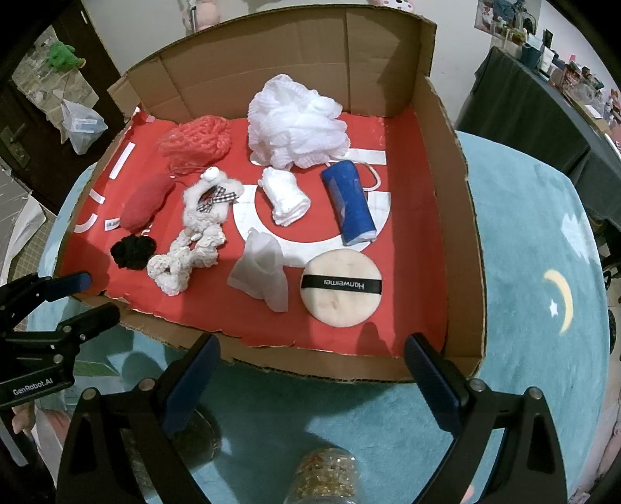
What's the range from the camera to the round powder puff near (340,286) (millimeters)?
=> Depth: 152 millimeters.
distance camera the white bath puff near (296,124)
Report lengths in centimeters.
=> I'd estimate 16 centimeters.
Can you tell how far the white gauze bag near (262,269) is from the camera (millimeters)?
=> Close to 152 millimeters.
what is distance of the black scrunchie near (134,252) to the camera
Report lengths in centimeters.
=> Somewhere near 17 centimeters.
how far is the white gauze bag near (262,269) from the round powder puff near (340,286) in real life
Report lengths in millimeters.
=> Best guess: 52 millimeters.
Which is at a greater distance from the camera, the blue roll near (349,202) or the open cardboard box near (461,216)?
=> The more distant is the blue roll.
